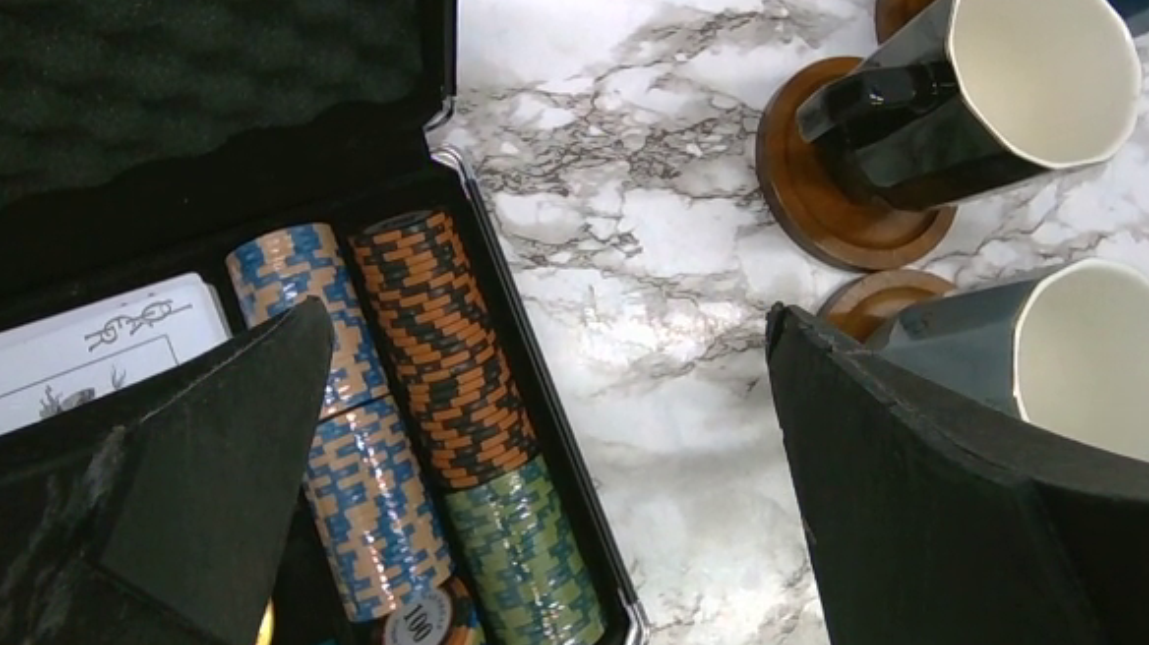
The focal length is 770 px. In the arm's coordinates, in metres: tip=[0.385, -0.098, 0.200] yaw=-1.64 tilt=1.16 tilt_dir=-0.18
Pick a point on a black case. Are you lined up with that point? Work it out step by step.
Black case: pixel (166, 99)
Spot straight below the gripper: (466, 378)
Gap right in the image ≈ -0.103 m
Gap up in the image ≈ 0.083 m
Image right, in the arm's axes = (cos(yaw), sin(yaw)) = (cos(-1.64), sin(-1.64)) = (-0.069, -0.998)
Image up, in the arm's axes = (-sin(yaw), cos(yaw)) = (0.998, -0.069)
Move = gap right × image right + gap up × image up = -0.103 × (-0.069, -0.998) + 0.083 × (0.998, -0.069) = (0.090, 0.097) m
New position = tip + move = (0.385, -0.098) + (0.090, 0.097) = (0.475, -0.001) m
Distance to move = √(0.090² + 0.097²) = 0.132 m
Lined up (within 0.02 m)? 0.132 ≥ 0.02, so no
